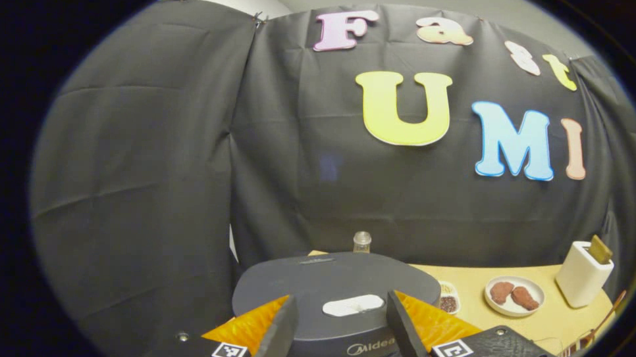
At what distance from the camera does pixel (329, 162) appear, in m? Approximately 0.76 meters.
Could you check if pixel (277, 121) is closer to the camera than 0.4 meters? No.
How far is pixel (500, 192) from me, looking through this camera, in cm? Approximately 54 centimeters.
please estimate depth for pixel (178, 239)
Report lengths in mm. Approximately 621 millimeters.
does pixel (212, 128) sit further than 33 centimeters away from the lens Yes.
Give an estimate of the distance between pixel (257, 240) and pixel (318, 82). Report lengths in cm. Approximately 81 centimeters.
